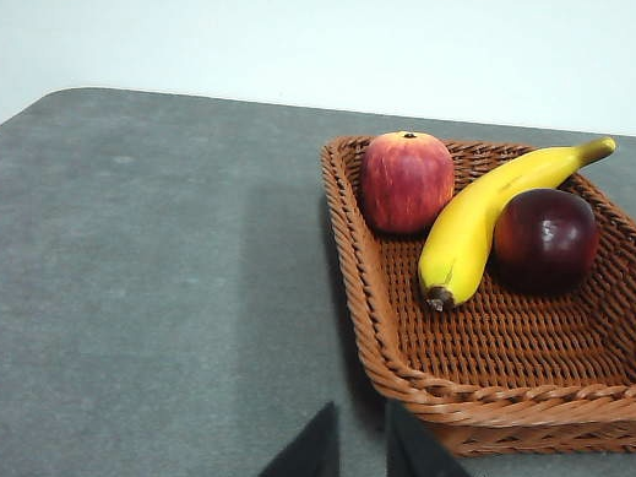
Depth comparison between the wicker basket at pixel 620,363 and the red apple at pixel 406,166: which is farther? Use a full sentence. Of the wicker basket at pixel 620,363 and the red apple at pixel 406,166, the more distant from the viewpoint is the red apple.
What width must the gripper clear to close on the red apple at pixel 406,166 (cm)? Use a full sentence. The red apple at pixel 406,166 is roughly 6.6 cm across.
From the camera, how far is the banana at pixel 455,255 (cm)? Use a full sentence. From the lens, the banana at pixel 455,255 is about 33.0 cm away.
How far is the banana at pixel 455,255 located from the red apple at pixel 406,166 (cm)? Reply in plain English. Straight-line distance, the banana at pixel 455,255 to the red apple at pixel 406,166: 8.4 cm.
